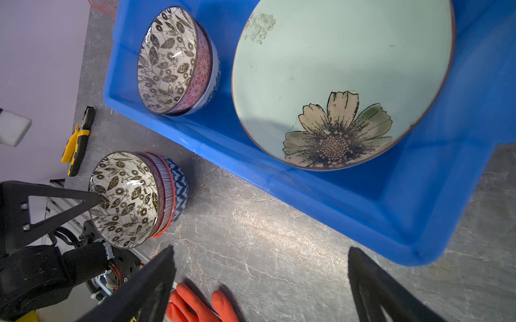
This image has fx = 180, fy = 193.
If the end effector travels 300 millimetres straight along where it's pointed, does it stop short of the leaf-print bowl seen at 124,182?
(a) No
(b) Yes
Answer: a
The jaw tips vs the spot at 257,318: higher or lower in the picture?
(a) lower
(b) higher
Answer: b
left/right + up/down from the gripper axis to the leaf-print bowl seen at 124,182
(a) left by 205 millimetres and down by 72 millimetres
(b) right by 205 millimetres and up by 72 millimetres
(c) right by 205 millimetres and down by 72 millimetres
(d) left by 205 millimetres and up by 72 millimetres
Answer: a
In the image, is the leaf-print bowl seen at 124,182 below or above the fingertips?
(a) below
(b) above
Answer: b
